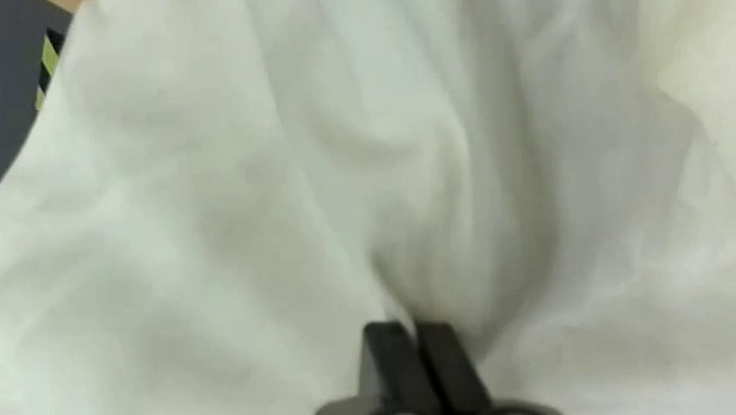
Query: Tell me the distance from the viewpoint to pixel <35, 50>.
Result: roughly 177.2 centimetres
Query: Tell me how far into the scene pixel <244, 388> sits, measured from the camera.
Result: roughly 17.6 centimetres
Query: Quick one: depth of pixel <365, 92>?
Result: roughly 18.5 centimetres
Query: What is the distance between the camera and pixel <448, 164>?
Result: roughly 17.7 centimetres
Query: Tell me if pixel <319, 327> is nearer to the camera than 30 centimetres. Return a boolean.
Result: true
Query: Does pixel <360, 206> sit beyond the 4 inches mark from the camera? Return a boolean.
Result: true
